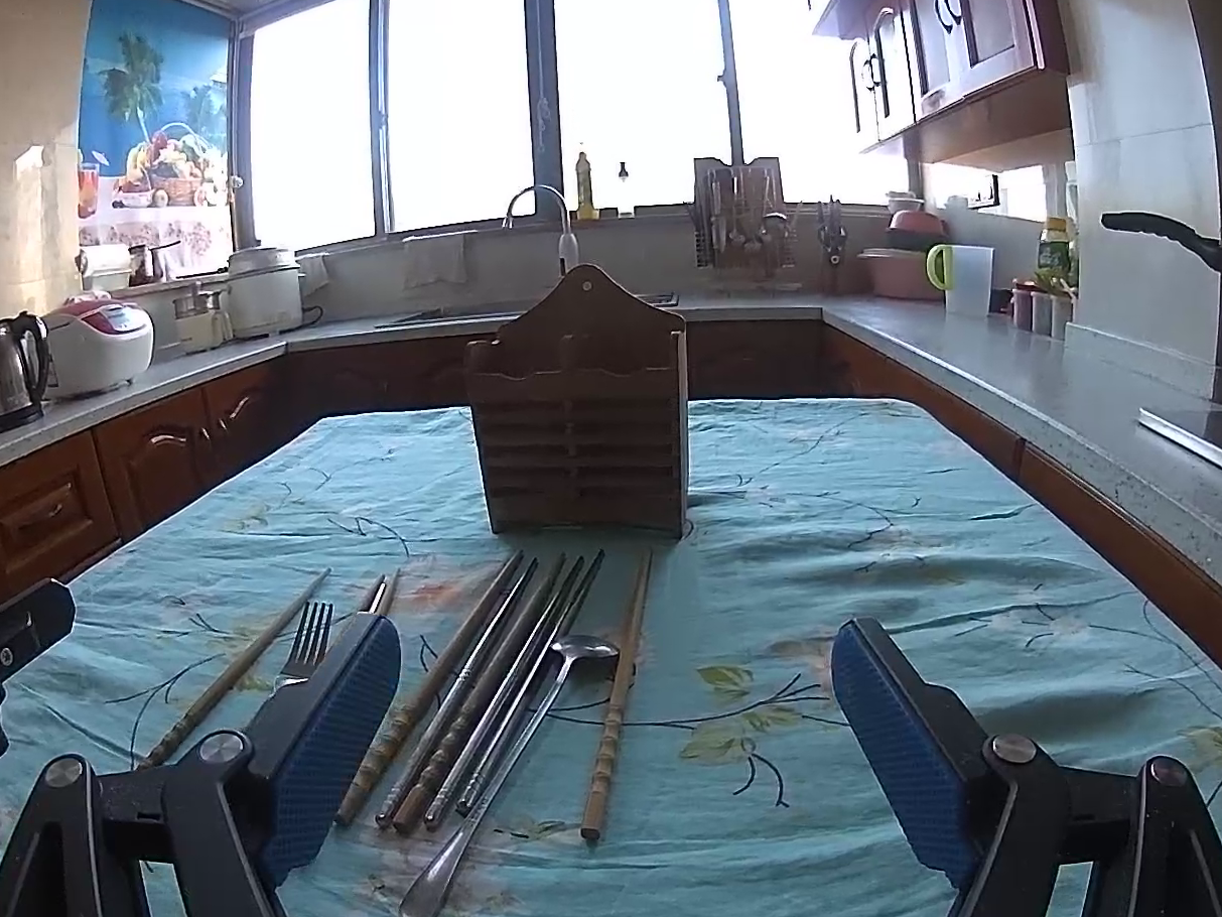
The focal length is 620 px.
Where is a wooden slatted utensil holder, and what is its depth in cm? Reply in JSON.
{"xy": [578, 389], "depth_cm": 40.3}
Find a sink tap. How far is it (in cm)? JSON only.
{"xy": [567, 239], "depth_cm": 177.4}
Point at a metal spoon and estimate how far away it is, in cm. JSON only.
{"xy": [427, 894], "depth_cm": 16.3}
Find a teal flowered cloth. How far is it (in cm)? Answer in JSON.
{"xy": [752, 912], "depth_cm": 15.2}
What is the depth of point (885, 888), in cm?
15.1
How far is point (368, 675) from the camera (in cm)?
9.4
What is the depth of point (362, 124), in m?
2.021
